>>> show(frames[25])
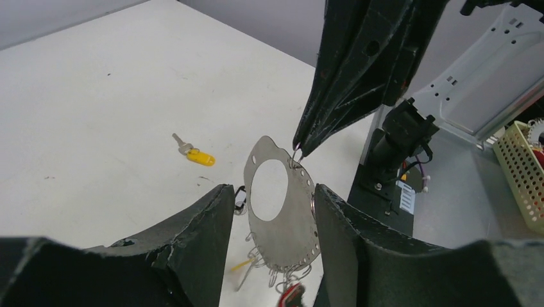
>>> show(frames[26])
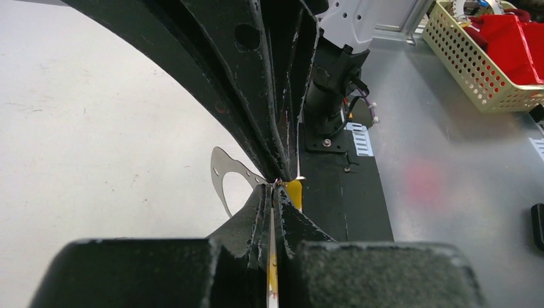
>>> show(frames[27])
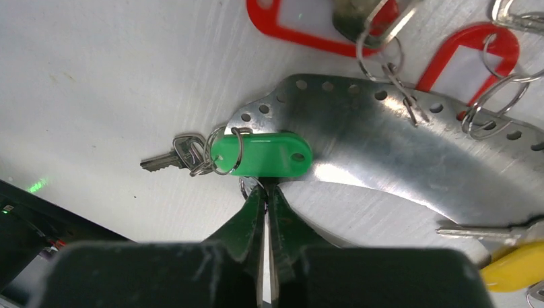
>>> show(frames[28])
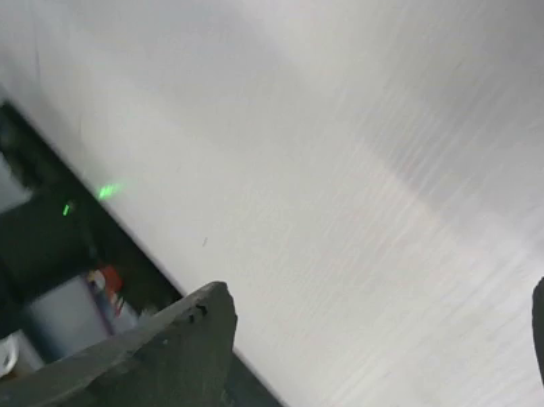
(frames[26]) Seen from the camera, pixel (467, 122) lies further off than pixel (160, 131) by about 11 cm.
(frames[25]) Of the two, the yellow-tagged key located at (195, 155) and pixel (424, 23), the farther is the yellow-tagged key located at (195, 155).
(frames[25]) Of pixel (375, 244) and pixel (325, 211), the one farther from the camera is pixel (325, 211).
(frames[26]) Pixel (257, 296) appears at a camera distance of 6 cm.
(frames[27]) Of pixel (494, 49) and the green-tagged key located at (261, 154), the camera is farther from the green-tagged key located at (261, 154).
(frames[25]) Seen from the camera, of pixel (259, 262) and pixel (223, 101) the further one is pixel (223, 101).
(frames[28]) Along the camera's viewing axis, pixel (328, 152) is 22 cm out.
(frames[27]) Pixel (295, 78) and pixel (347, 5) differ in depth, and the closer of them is pixel (347, 5).
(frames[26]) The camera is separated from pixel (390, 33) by 69 cm.
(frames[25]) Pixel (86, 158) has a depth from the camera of 42 cm.
